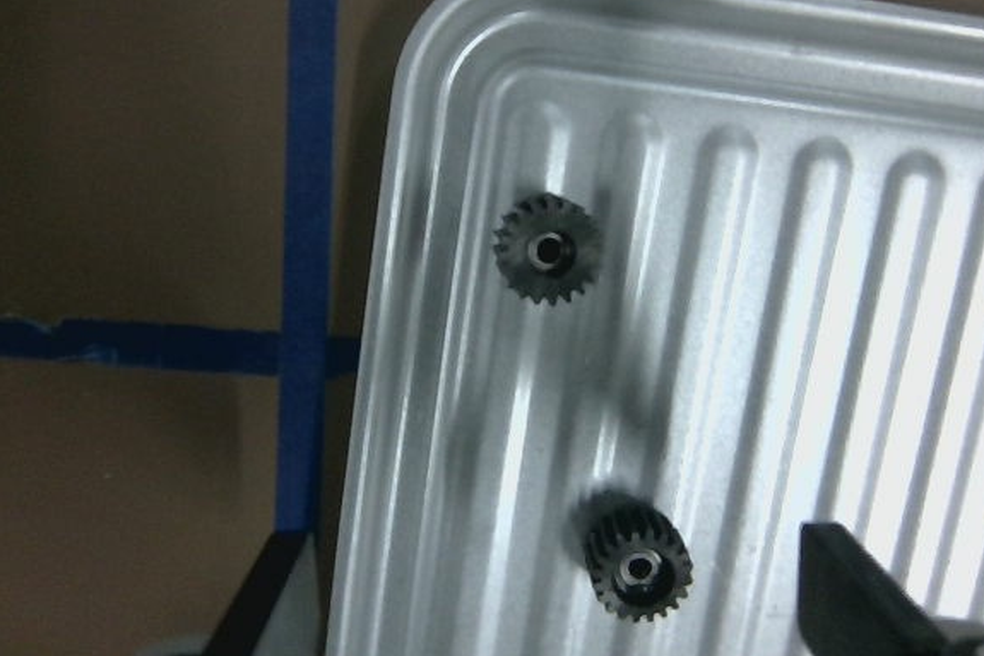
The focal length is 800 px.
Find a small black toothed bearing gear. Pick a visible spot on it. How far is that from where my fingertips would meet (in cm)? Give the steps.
Where the fingertips would meet: pixel (551, 545), depth ~ 16.0 cm
Small black toothed bearing gear: pixel (635, 554), depth ~ 17.9 cm
Ahead = object depth - fingertip depth = 17.9 - 16.0 = 1.9 cm
Right of the fingertips ~ 2.0 cm
Down from the fingertips ~ 0.9 cm
Distance = sqrt(ahead**2 + right**2 + down**2) = sqrt(1.9**2 + 2.0**2 + 0.9**2) = 2.9 cm
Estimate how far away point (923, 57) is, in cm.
17.4
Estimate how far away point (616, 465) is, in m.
0.186
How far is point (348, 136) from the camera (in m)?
0.175
